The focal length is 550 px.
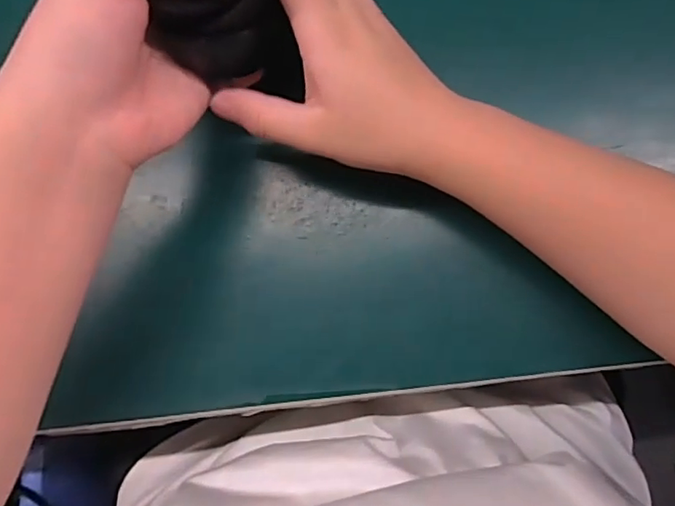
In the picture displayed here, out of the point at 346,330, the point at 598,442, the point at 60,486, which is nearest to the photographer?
the point at 346,330

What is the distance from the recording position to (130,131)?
0.248m

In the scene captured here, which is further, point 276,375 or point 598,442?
point 598,442

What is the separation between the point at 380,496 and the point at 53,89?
0.223m

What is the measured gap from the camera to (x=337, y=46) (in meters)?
0.251

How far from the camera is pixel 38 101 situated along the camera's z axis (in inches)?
8.91

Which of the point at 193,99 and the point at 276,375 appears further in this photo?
the point at 276,375

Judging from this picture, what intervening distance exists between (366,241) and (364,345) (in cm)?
6.0

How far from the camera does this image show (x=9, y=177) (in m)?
0.232

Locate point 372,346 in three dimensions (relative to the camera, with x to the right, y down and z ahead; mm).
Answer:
(22, 53, 320)

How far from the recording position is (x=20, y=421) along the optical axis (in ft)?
0.921

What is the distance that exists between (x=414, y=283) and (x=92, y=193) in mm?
164

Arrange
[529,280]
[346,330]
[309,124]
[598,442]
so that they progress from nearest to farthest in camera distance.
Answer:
[309,124] → [529,280] → [346,330] → [598,442]

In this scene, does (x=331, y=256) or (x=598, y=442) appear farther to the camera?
(x=598, y=442)

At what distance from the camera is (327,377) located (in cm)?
32.3

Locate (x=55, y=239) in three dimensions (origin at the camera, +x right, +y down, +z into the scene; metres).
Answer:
(-0.111, -0.006, 0.248)

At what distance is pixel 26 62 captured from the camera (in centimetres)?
22.4

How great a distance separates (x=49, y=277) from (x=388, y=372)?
169 millimetres

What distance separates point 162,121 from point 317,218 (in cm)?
10.4

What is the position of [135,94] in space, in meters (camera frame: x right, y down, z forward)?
(-0.083, -0.068, 0.248)

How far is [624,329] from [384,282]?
0.134m

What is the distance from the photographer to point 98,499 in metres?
0.505

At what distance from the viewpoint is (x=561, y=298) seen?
0.290 metres
